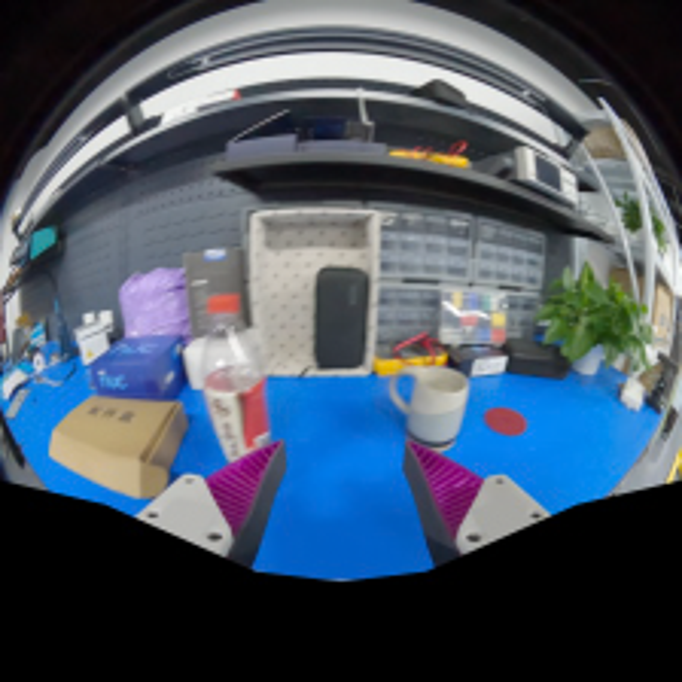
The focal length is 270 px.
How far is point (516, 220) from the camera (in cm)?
70.5
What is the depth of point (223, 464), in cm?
31.1
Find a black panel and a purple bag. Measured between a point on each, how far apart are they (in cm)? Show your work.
Black panel: at (342, 318), depth ≈ 53.6 cm
Purple bag: at (153, 302), depth ≈ 50.8 cm
Difference across the image ≈ 44.9 cm
Depth difference = 53.6 - 50.8 = 2.8 cm
Straight-line distance = sqrt(difference across the image^2 + depth difference^2) = sqrt(44.9^2 + 2.8^2) = 45.0 cm
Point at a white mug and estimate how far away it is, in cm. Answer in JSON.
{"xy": [433, 406], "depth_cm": 32.5}
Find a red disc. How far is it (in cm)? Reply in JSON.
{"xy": [506, 421], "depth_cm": 39.4}
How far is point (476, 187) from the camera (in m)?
0.470
